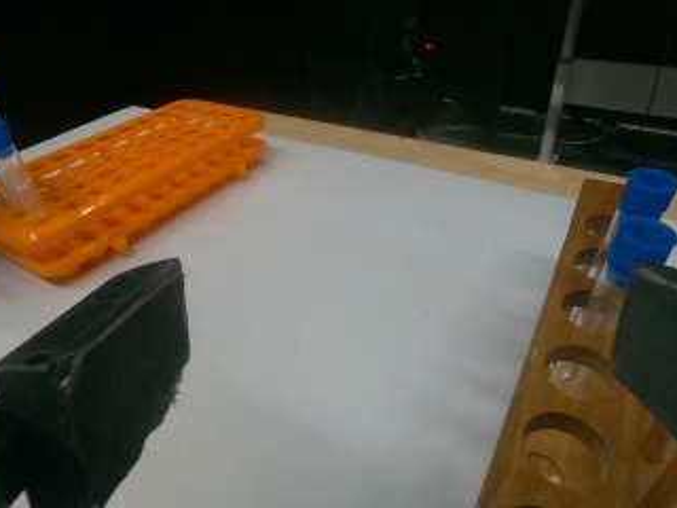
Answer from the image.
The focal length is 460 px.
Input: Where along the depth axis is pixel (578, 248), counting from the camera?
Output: I'd say 0.191 m.
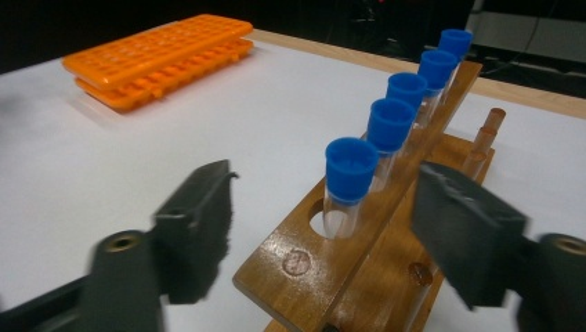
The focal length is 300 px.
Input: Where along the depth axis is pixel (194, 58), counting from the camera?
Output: I'd say 0.428 m.
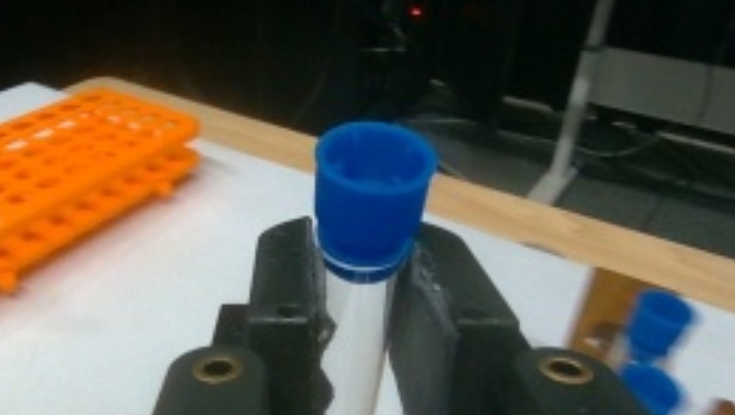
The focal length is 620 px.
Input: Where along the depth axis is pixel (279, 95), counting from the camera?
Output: I'd say 1.673 m.
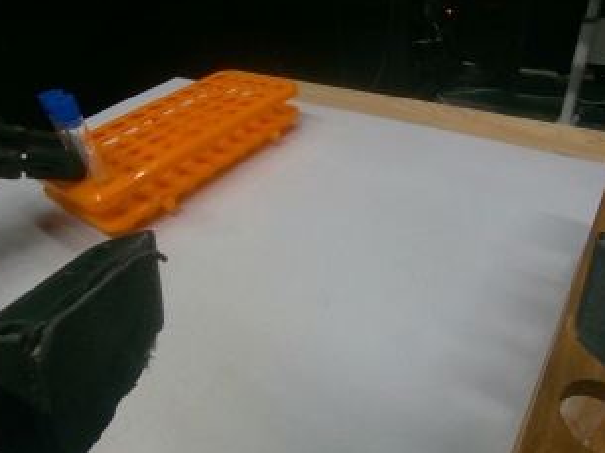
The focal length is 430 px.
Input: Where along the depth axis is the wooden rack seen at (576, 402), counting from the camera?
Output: I'd say 0.126 m.
